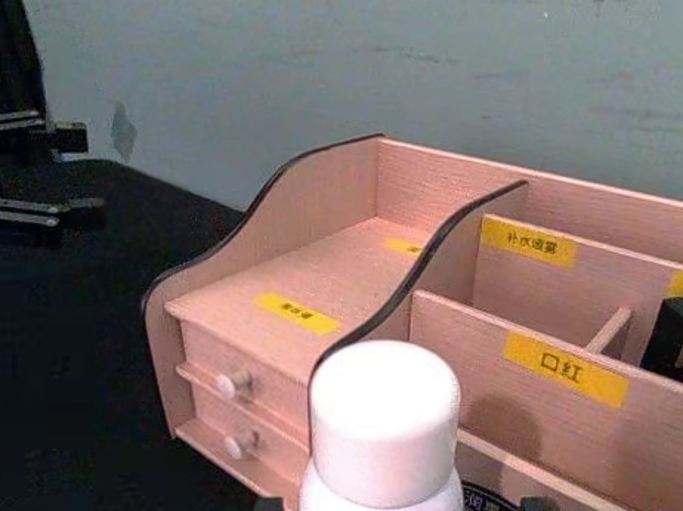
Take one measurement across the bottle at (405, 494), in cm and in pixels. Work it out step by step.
Real size ≈ 4.2 cm
Edge pixels: (300, 494), (463, 494)
Apparent size = 463 − 300 = 163 px
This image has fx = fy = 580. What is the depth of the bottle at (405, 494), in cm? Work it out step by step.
Distance = focal length × real size ÷ apparent size = 580 × 4.2 ÷ 163 = 14.9 cm
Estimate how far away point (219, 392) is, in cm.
29.3
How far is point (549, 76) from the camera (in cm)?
37.7
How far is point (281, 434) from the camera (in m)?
0.273
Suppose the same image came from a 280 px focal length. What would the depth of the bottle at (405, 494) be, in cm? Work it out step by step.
Distance = focal length × real size ÷ apparent size = 280 × 4.2 ÷ 163 = 7.2 cm
